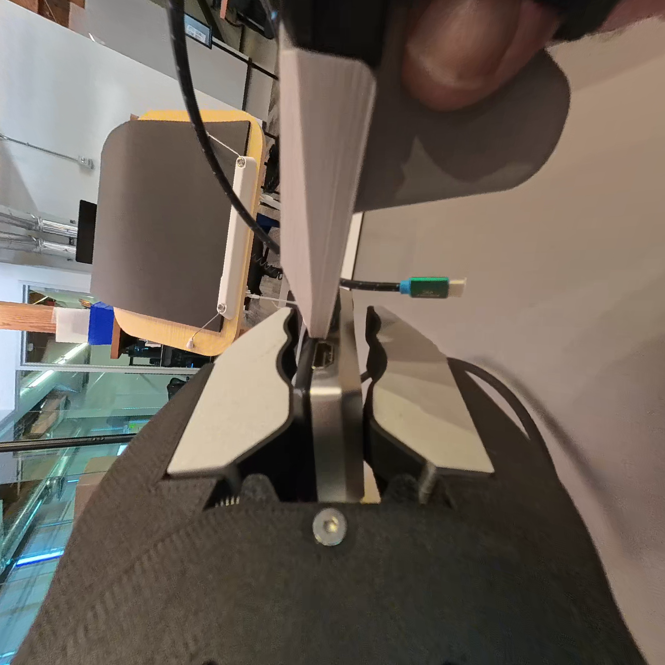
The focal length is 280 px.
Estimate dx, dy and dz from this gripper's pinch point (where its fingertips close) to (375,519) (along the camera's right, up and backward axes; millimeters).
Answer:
(7, -44, 93)

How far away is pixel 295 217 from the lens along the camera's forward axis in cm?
6.4

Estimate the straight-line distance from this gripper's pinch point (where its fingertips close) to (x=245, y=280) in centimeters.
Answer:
28.5

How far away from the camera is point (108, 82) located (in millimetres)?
3390

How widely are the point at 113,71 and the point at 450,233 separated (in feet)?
17.00

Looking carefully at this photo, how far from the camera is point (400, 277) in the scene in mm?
336

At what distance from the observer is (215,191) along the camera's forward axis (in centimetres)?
38.6

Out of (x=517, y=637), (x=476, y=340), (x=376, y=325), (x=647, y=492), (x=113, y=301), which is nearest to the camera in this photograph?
(x=517, y=637)

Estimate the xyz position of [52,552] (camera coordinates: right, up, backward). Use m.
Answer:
(-4.302, -3.382, -4.281)

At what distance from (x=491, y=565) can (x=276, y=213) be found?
11.710ft

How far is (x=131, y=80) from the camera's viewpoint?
3478 mm

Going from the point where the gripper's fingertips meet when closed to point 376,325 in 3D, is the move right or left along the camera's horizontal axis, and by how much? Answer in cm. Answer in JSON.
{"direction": "right", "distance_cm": 1.7}

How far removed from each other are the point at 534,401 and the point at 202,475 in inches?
8.80

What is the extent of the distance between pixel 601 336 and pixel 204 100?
5.23m

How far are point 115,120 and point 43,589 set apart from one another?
21.379 feet

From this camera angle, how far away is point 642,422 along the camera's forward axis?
0.15 metres

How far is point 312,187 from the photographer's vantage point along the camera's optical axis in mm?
56

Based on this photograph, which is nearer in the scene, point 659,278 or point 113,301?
point 659,278

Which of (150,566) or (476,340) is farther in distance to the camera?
(476,340)

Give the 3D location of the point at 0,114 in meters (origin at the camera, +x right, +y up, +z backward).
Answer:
(-3.650, 2.395, -3.065)

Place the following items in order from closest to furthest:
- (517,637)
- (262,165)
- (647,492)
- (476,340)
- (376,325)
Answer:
1. (517,637)
2. (376,325)
3. (647,492)
4. (476,340)
5. (262,165)

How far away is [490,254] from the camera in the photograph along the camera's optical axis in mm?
241

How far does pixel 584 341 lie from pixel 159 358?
5666 millimetres

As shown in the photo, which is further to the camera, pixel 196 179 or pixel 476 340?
pixel 196 179

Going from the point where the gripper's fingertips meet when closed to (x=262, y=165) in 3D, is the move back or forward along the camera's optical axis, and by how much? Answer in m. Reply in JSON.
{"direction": "forward", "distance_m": 0.235}

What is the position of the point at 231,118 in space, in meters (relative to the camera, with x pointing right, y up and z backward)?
(-0.138, 0.290, -0.379)

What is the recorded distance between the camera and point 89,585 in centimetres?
4.5
